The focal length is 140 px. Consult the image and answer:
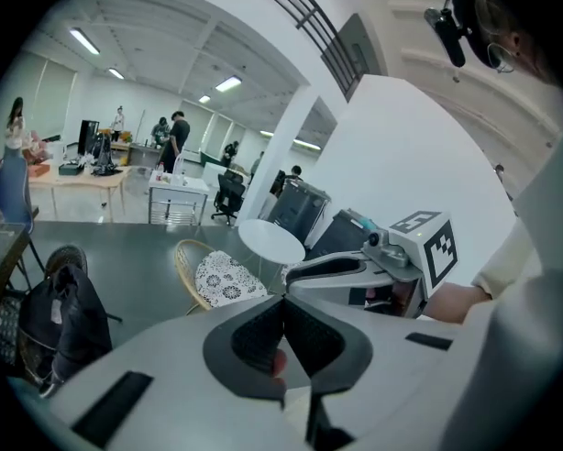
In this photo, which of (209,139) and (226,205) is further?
(209,139)

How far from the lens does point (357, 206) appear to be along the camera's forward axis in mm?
1721

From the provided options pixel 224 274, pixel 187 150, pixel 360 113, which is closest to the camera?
pixel 224 274

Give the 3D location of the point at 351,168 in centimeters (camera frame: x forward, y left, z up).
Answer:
(178.0, -100.5, 83.1)

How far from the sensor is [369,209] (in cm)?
161.9

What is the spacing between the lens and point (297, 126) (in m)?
1.69

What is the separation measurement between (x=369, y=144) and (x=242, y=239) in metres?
2.09

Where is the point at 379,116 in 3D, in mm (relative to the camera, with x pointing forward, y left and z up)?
(1474, -1435, 1628)

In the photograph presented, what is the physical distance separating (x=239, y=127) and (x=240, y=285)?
5.86 m

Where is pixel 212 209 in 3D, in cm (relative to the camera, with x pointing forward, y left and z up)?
(275.9, 146.2, 33.9)

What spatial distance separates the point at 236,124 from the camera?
4512 mm

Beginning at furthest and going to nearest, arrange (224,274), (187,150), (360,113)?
(187,150) > (360,113) > (224,274)

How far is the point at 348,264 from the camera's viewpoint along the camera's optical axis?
0.16 metres

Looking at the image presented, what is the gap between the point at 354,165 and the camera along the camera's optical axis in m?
1.75

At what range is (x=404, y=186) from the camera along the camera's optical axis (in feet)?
4.33

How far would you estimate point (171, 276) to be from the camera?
94.0 cm

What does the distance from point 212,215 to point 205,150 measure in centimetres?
393.8

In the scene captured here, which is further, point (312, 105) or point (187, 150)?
point (187, 150)

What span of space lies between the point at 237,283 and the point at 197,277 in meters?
0.22

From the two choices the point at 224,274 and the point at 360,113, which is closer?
the point at 224,274

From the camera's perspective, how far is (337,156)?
1.92 metres

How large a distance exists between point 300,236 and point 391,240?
5.705 ft

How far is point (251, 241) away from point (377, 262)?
0.73 meters
